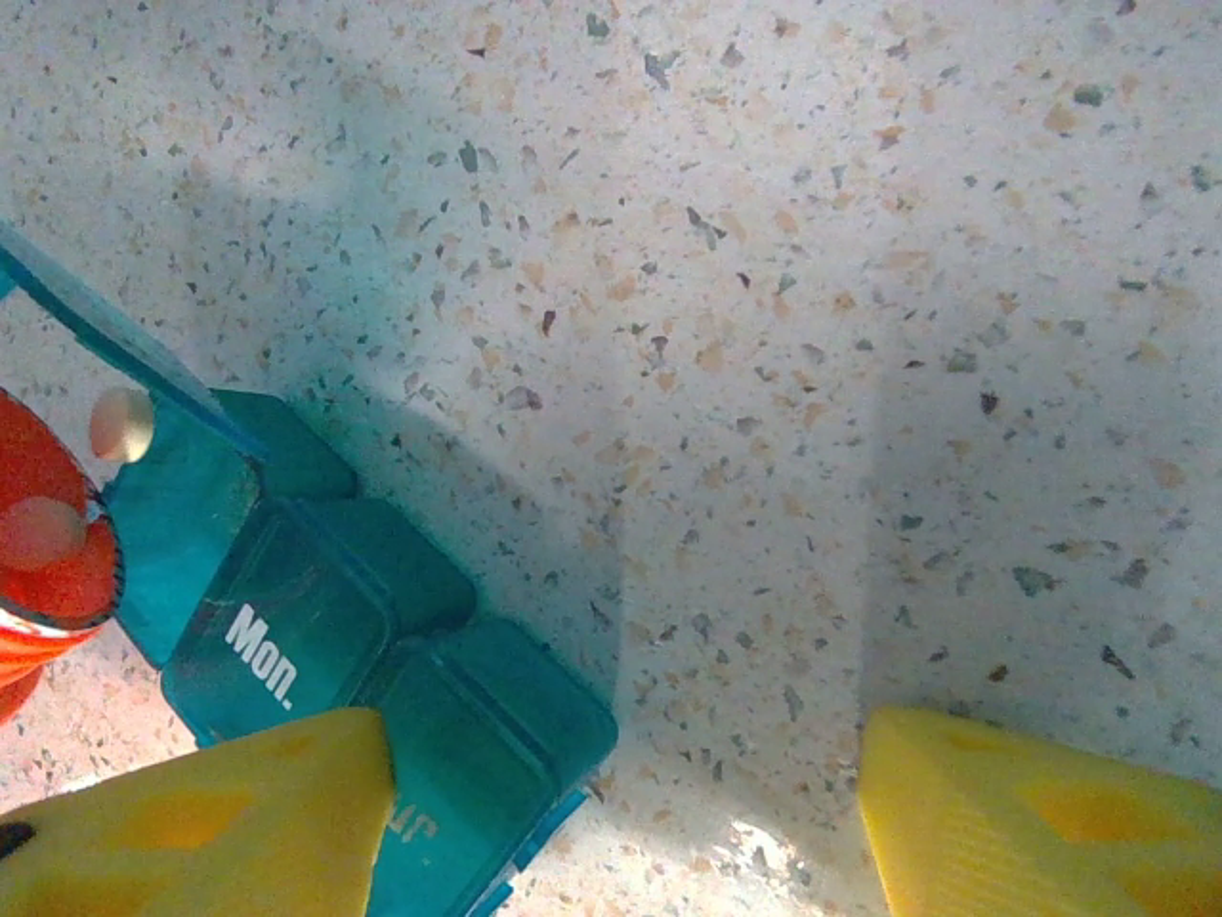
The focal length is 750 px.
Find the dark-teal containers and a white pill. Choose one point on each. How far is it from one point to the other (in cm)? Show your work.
Dark-teal containers: at (316, 640), depth ≈ 9.9 cm
White pill: at (123, 425), depth ≈ 11.0 cm
Offset across the image ≈ 4.4 cm
Depth offset = 11.0 - 9.9 = 1.1 cm
Straight-line distance = sqrt(offset across the image^2 + depth offset^2) = sqrt(4.4^2 + 1.1^2) = 4.5 cm
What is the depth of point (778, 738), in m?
0.098
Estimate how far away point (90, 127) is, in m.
0.150
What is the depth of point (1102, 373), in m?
0.083
